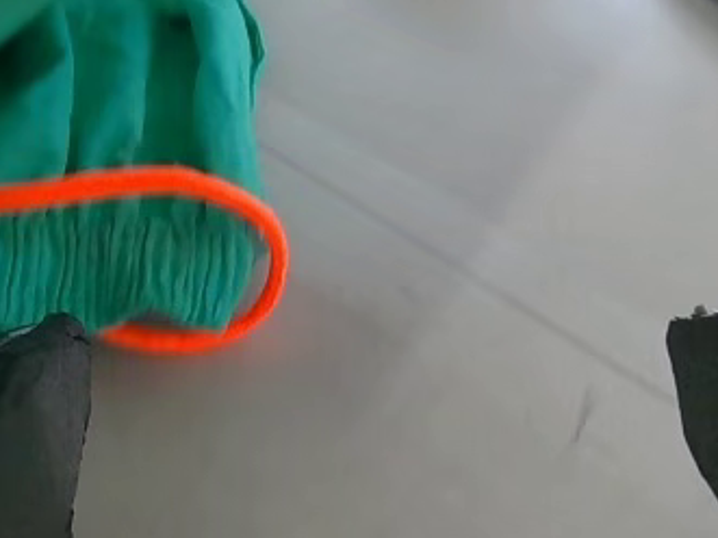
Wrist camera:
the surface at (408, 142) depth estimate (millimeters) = 258
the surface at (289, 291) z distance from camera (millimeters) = 213
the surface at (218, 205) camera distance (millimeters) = 171
